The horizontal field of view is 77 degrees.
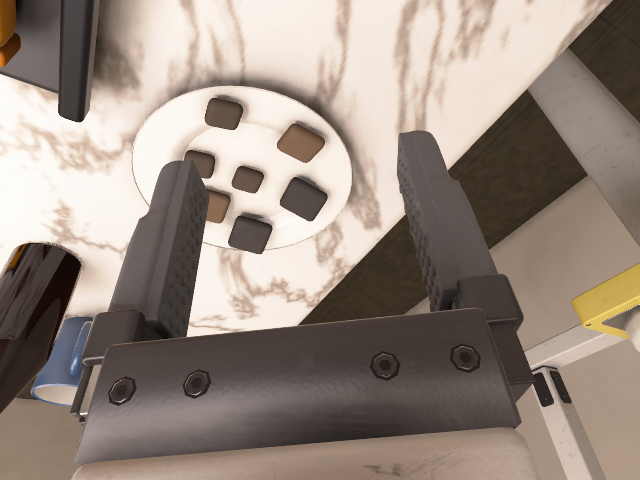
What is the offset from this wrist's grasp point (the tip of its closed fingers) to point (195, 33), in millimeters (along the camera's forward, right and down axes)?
(129, -73, -109)

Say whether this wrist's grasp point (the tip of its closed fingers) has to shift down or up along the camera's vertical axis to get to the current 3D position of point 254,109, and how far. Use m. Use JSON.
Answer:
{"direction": "up", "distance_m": 0.069}

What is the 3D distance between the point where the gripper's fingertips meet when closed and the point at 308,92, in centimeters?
18.5

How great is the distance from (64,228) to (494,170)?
1.577m

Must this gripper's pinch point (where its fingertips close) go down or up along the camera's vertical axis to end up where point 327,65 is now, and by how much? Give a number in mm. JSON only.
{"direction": "up", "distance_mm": 97}

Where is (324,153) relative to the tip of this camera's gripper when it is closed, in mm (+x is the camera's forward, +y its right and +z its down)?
(191, 10, -45)

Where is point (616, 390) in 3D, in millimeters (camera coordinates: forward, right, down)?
(1374, 1017, 516)

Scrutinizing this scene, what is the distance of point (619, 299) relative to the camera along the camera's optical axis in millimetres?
394

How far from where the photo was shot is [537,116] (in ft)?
4.684

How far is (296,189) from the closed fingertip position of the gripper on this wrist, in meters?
0.217

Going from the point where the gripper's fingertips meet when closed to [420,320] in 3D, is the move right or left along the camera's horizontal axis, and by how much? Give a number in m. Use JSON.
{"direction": "right", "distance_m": 0.024}

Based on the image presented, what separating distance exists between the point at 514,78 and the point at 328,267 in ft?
0.868

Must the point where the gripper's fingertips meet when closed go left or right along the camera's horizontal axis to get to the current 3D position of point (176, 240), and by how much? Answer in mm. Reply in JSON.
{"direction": "left", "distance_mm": 30}

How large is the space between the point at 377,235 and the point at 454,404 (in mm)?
369

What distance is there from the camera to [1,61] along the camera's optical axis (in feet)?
0.687

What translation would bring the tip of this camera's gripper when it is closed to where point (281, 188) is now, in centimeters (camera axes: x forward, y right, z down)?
(23.0, -2.8, -2.2)

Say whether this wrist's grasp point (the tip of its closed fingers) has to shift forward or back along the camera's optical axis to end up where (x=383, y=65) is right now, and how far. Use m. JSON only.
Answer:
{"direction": "forward", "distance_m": 0.152}

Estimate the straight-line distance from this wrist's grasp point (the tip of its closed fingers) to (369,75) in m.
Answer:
0.188

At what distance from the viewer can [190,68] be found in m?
0.274

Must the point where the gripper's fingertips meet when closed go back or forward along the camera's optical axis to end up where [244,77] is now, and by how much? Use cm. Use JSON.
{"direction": "forward", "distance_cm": 15.3}
